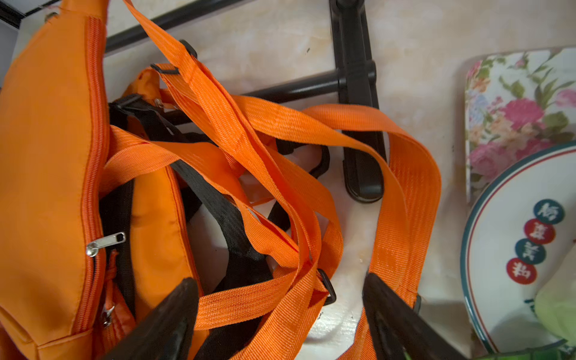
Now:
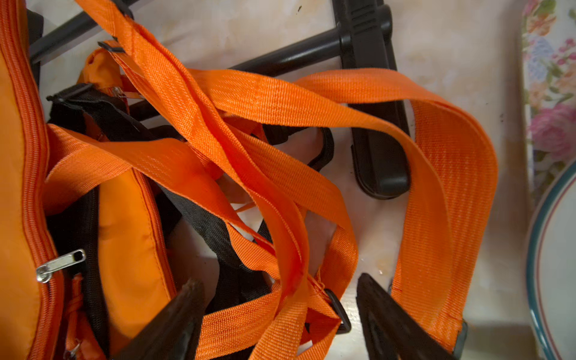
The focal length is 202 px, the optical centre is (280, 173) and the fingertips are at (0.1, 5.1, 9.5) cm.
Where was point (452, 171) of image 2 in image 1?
[412, 184]
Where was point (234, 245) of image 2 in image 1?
[247, 232]
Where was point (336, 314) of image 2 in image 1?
[325, 288]
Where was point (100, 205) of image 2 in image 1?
[134, 194]
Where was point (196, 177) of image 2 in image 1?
[224, 175]
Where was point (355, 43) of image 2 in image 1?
[349, 85]
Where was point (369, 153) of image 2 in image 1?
[355, 167]
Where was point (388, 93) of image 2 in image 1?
[370, 125]
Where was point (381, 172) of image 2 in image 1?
[363, 182]
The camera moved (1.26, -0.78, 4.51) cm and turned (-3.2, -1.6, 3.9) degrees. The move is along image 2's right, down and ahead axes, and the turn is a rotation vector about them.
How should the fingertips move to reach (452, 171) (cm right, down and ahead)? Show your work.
Same point in image 1: (412, 184)
Lens distortion: small
Without the rotation = (412, 184) rotated by (3.2, 1.6, -3.9) degrees = (420, 163)
Parallax in x = 420 - 452 = -32 px
Pixels from centre = 420 - 280 = 140 px
Depth = (focal length · move right - pixels from centre · move ahead) / parallax = (202 · 1.26 - 140 · 4.51) / (-32) = (254.52 - 631.4) / (-32) = -376.88 / (-32) = 11.8 cm
Right of the camera = (x - centre x) · depth / focal length = (452 - 280) · 11.8 / 202 = 10.0 cm
Down from the camera = (y - centre y) · depth / focal length = (171 - 173) · 11.8 / 202 = -0.1 cm
Offset = (right, down, depth) - fingertips = (10.0, -0.1, 11.8) - (0.1, 5.1, 9.5) = (9.9, -5.2, 2.3) cm
Between the fingers? no
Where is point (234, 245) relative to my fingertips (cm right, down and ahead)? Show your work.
Same point in image 1: (247, 232)
Lens distortion: small
Without the rotation = (247, 232) rotated by (3.2, 1.6, -3.9) degrees = (257, 222)
Parallax in x = 257 - 234 = 23 px
Pixels from centre = 257 - 280 = -23 px
Depth = (focal length · move right - pixels from centre · move ahead) / parallax = (202 · 1.26 - (-23) · 4.51) / 23 = (254.52 - (-103.73)) / 23 = 358.25 / 23 = 15.6 cm
Right of the camera ≈ -3.5 cm
Down from the camera ≈ 5.2 cm
Offset = (right, down, depth) - fingertips = (-3.5, 5.2, 15.6) - (0.1, 5.1, 9.5) = (-3.6, 0.1, 6.1) cm
Between the fingers? no
